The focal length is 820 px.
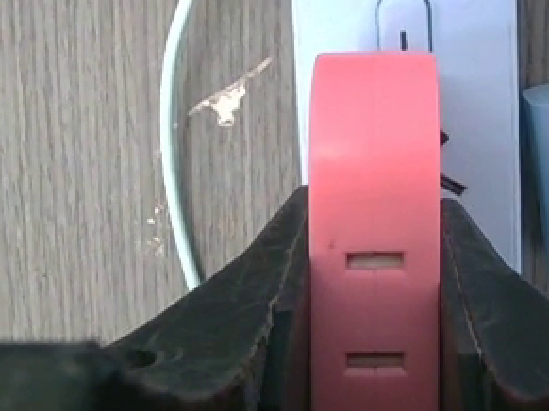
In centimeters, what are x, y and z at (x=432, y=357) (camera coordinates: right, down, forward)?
(2.1, 2.0, 10.7)

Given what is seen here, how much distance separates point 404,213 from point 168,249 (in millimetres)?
108

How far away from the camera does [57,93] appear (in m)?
0.198

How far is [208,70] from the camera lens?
19.1cm

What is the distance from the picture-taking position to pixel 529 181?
0.576ft

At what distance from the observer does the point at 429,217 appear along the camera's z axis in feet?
0.340

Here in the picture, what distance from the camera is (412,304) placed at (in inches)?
4.17

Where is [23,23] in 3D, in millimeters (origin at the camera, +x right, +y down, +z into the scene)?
(-57, -42, 195)

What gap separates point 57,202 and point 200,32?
5.4 centimetres

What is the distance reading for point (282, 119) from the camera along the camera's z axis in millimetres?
191

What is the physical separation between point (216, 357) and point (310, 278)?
32 millimetres

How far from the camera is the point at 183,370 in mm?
74

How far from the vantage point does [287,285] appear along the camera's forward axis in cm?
10.1

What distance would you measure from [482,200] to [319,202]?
2.56 inches

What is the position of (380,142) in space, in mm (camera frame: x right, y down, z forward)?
(14, -8, 105)

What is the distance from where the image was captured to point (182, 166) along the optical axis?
19.8 cm

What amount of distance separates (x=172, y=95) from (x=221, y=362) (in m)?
0.115

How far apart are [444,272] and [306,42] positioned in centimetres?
6.7
